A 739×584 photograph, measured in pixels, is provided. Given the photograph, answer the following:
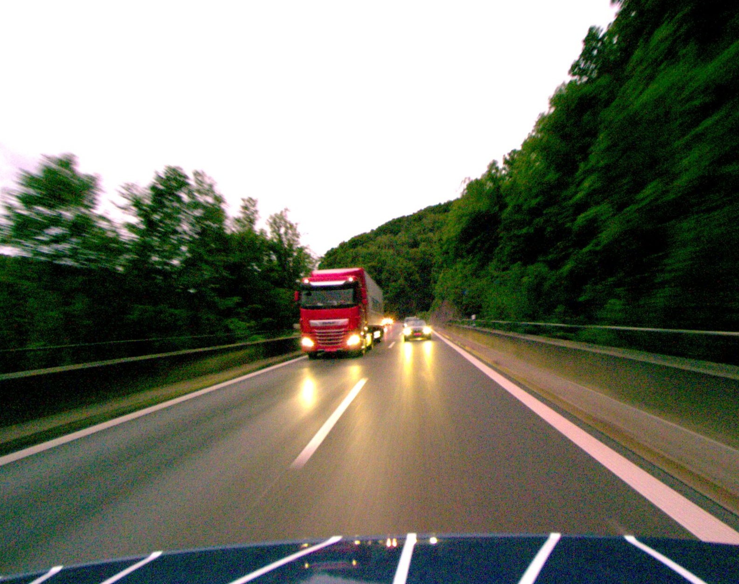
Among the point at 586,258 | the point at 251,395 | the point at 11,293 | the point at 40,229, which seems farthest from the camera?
the point at 11,293

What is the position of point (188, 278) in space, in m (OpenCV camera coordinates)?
(-16.03, -1.06, 40.50)

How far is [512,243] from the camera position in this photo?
43.6 m

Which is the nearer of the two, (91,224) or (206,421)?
(206,421)

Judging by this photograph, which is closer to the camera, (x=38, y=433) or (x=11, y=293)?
(x=38, y=433)

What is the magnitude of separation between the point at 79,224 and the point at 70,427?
3963 centimetres

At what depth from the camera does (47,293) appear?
4242cm

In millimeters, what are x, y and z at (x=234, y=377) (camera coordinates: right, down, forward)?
(-3813, 2489, 12576)

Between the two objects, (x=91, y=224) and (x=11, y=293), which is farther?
(x=11, y=293)

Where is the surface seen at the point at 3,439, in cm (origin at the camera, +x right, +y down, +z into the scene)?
(-511, 211, 646)

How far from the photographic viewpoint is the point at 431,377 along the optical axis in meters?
11.1

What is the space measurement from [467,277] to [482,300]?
8106mm

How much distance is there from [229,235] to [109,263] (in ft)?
53.3

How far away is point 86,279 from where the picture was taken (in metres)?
44.7

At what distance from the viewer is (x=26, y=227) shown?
39833 millimetres

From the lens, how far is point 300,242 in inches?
2846

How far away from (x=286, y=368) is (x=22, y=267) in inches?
1434

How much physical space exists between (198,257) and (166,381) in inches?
1444

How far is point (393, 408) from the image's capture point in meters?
7.74

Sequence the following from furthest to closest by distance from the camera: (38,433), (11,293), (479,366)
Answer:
(11,293) → (479,366) → (38,433)

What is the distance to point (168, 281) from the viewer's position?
140 feet

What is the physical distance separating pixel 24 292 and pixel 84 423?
42447 mm

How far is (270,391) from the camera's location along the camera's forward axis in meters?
10.4
